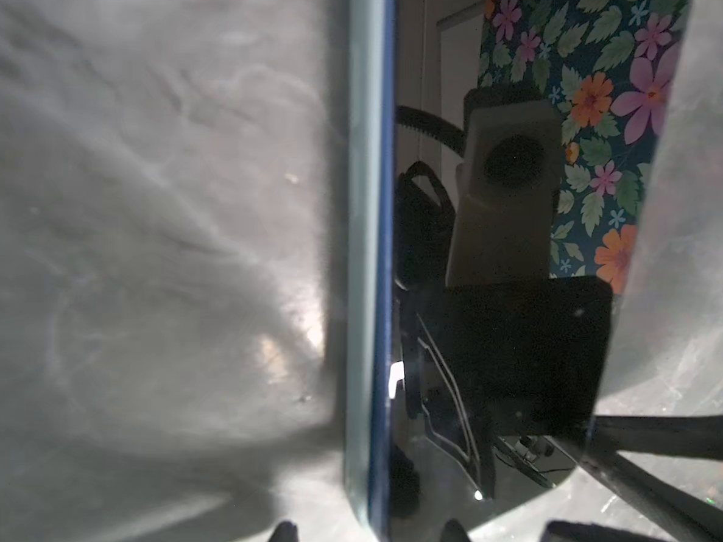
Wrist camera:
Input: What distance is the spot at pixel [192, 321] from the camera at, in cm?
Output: I'd say 7.2 cm.
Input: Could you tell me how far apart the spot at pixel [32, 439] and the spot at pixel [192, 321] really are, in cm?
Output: Roughly 3.0 cm in a straight line.
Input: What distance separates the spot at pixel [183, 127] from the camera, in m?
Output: That's 0.063 m.
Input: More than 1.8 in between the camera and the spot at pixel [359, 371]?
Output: Yes.
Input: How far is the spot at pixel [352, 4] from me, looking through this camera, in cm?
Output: Around 6.9 cm.
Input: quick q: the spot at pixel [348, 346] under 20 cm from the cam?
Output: Yes.
